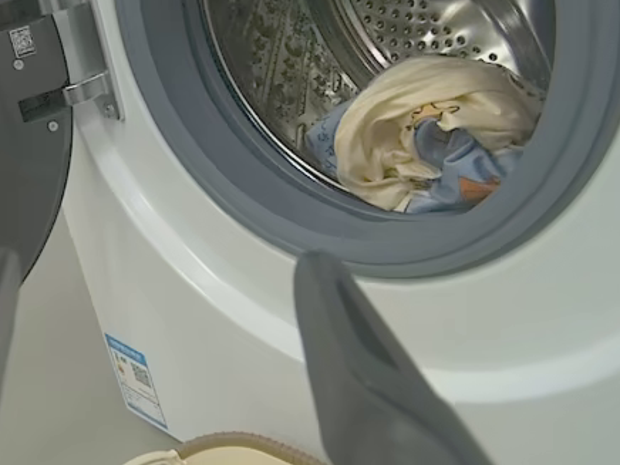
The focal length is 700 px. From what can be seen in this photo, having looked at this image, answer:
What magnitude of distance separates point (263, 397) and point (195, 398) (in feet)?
0.350

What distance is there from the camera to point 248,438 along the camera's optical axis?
587 mm

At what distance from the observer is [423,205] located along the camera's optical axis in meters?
0.528

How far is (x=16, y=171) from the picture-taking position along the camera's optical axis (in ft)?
1.703

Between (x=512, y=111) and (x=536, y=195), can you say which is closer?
(x=536, y=195)

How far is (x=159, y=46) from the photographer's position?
516 mm

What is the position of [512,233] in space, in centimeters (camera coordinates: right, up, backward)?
(10.5, 0.0, -41.3)

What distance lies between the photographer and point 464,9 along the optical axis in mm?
753

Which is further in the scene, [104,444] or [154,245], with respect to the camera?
[104,444]

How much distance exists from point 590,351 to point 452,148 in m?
0.146

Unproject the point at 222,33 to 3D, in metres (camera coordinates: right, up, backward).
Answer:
(-0.071, 0.164, -0.567)

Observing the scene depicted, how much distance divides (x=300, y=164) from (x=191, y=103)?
0.101 m

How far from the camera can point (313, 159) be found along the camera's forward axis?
0.571m

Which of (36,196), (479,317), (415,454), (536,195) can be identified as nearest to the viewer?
(415,454)

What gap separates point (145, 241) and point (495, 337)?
29.0 cm

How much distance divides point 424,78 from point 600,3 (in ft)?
0.539

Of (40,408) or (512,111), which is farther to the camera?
(40,408)

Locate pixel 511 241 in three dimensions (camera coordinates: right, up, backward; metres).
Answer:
(0.105, -0.004, -0.416)

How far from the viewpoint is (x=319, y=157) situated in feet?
1.848

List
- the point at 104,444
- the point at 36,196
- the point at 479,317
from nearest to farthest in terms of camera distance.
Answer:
the point at 479,317
the point at 36,196
the point at 104,444

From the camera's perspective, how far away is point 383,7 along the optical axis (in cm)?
80.7

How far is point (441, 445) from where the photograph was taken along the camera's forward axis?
0.077m

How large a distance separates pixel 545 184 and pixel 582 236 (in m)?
0.033
